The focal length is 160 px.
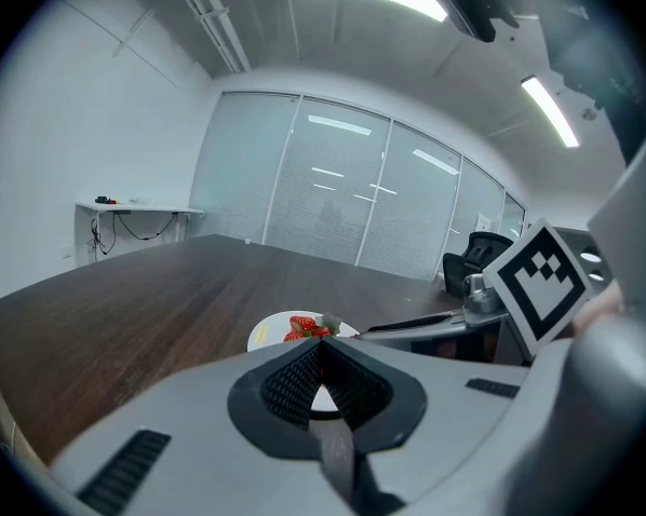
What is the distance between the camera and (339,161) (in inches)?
60.38

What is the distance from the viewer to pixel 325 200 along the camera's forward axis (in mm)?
1621

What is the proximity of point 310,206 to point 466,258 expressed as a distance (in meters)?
1.389

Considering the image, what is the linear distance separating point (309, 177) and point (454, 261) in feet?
4.756

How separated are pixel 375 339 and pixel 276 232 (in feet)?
5.480

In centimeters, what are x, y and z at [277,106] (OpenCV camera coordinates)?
(-49.6, -168.6, 135.9)

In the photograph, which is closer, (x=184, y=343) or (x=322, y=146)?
(x=184, y=343)

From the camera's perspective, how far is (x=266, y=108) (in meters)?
1.358

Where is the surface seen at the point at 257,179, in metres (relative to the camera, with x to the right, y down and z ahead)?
(-0.689, -0.831, 1.545)

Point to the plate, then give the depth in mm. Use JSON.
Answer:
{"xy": [267, 330], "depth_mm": 191}

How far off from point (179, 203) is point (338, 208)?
5.974 feet

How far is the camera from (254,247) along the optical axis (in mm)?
618

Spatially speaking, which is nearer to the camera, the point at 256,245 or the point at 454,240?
the point at 256,245

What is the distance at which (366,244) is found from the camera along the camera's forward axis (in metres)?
1.734

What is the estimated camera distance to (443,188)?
5.293 ft

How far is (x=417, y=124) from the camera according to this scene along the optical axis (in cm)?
145.5

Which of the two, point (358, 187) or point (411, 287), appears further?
point (358, 187)

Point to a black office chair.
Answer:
[485, 255]

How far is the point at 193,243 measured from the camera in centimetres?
45.4
